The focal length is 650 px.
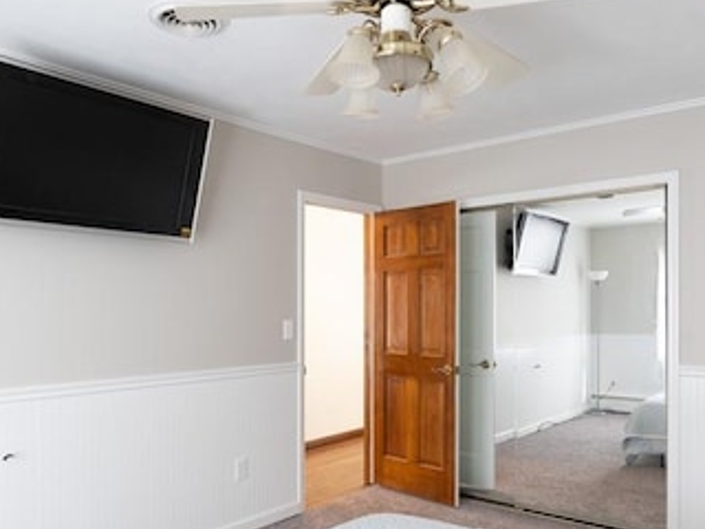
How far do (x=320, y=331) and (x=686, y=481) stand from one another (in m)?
3.30

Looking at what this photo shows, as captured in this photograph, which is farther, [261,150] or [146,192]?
[261,150]

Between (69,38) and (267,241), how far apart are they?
1.60m

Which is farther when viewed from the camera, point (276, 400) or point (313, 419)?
point (313, 419)

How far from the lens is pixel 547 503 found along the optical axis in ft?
13.4

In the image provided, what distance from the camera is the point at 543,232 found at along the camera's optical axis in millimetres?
4363

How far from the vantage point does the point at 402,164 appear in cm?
471

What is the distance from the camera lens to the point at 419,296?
14.6 feet

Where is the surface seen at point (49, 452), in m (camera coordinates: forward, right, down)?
(2.82, -1.34, 0.84)

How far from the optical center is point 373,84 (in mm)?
1948

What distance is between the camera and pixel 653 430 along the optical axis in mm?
3894

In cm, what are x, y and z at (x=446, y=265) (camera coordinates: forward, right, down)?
(431, 61, 2)

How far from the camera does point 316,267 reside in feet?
19.6

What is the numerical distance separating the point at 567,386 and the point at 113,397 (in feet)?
9.48

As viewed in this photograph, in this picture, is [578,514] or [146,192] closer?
[146,192]

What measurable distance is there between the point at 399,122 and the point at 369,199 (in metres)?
0.93

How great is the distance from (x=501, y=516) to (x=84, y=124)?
321 cm

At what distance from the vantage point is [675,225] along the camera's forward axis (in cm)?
351

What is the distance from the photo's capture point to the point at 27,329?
2788 millimetres

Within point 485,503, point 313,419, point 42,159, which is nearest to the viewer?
point 42,159

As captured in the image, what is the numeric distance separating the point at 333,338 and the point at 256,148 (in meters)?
2.65

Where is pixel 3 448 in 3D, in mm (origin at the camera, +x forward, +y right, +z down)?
(2669, -1464, 774)

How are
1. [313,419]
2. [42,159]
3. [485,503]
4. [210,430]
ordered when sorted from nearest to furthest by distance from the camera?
1. [42,159]
2. [210,430]
3. [485,503]
4. [313,419]
